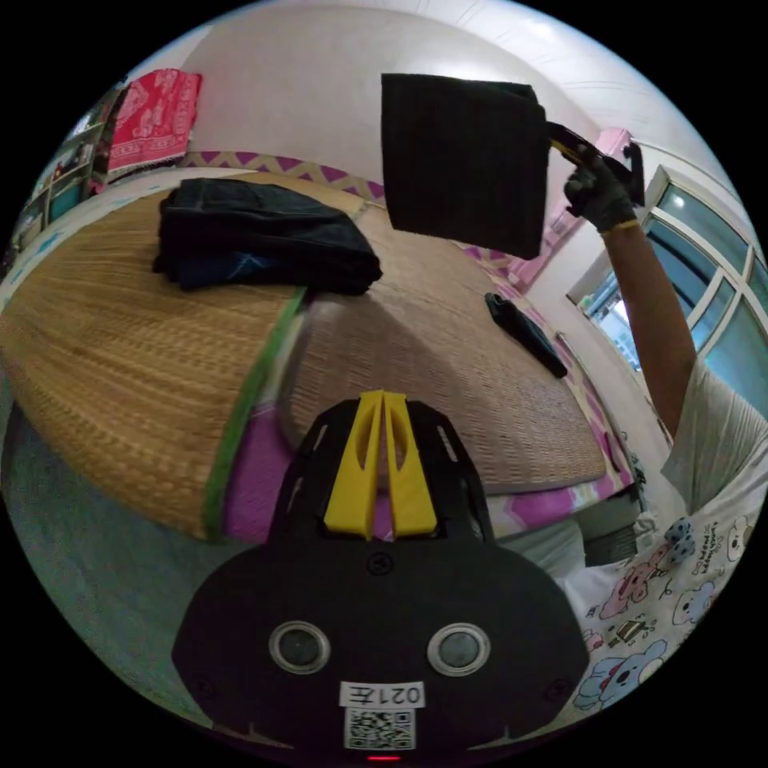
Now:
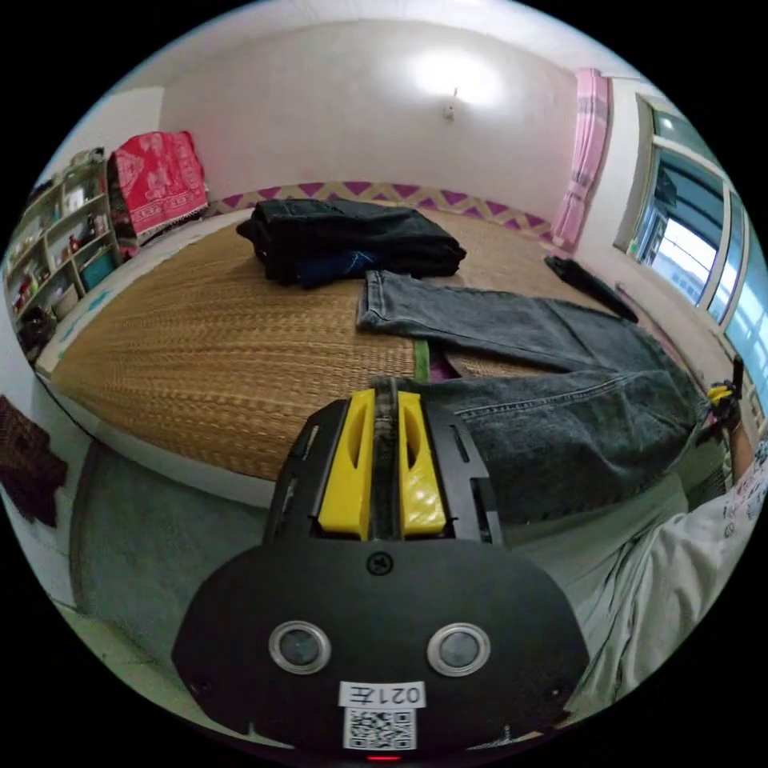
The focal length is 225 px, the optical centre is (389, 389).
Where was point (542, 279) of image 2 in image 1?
[468, 315]
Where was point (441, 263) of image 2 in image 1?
[350, 280]
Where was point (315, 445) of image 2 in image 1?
on the gripper
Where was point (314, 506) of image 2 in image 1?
on the gripper
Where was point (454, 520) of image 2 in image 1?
on the gripper
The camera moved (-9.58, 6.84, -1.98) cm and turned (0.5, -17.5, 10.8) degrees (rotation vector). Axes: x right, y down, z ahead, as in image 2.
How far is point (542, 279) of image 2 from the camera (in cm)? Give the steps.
In image 1: (468, 315)
Lens distortion: too large to triangulate
Depth by eye ~ 54.5 cm
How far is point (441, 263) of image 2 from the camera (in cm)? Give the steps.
In image 1: (350, 280)
Lens distortion: too large to triangulate
Depth by eye ~ 40.8 cm
